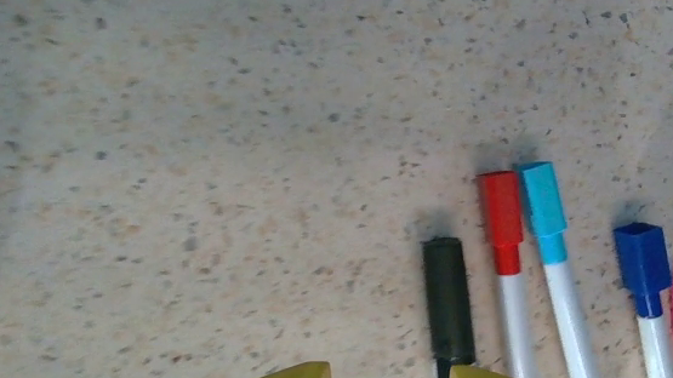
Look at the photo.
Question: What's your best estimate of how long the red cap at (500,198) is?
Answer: approximately 3.5 cm

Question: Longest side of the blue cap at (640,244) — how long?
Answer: approximately 3.4 cm

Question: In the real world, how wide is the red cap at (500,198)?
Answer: approximately 1.1 cm

